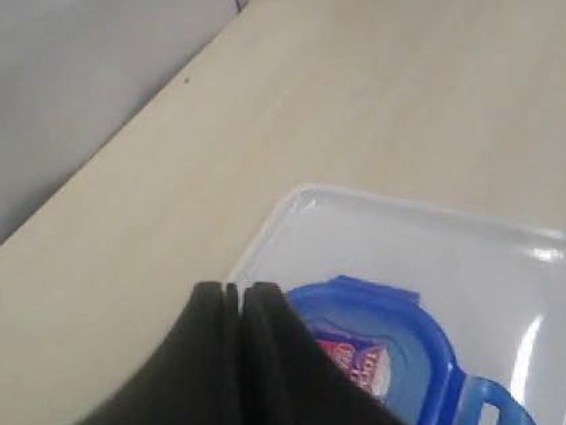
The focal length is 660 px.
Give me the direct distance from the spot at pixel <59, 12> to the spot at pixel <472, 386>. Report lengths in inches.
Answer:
21.4
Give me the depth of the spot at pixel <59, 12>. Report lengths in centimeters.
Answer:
62.7
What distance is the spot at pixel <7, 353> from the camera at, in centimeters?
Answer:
52.5
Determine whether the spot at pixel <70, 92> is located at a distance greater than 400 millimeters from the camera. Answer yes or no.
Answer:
Yes.
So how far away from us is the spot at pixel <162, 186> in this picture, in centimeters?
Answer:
63.3
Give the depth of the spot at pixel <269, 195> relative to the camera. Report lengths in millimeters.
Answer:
587
